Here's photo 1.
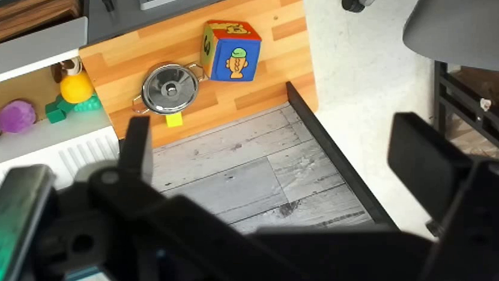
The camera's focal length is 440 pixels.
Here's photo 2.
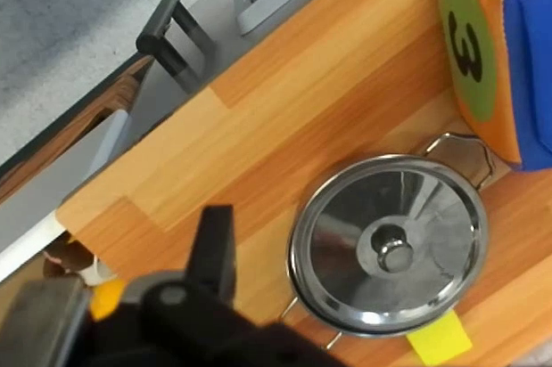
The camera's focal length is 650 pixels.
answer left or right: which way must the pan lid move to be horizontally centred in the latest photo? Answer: left
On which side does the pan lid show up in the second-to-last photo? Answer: left
